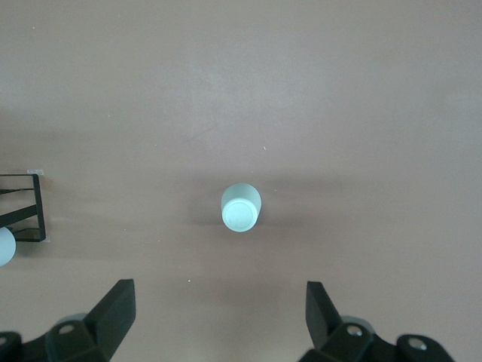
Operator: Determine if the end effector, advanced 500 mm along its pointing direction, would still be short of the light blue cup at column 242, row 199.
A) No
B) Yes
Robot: A
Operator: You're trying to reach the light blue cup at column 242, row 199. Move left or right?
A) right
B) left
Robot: A
